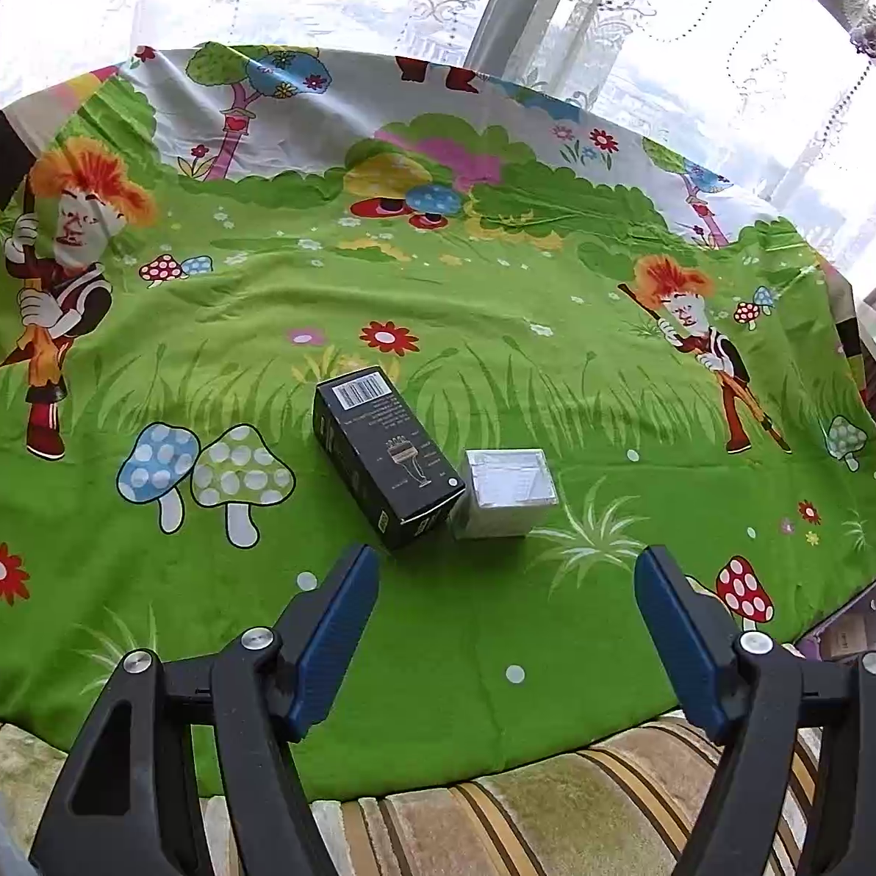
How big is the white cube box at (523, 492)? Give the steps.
Actual size ≈ 4.6 cm
Edge pixels: (465, 494), (556, 492)
Size in the image = sqrt((556 - 465)^2 + (494 - 492)^2) = 91 px
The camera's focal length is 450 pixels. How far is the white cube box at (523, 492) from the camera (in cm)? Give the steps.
Depth = focal length * actual size / size in the image = 450 * 4.6 / 91 = 22.7 cm
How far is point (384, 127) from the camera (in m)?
0.392
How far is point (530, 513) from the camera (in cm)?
22.7
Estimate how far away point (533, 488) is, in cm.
22.5
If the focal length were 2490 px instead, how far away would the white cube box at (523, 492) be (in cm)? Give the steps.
Depth = focal length * actual size / size in the image = 2490 * 4.6 / 91 = 125.9 cm
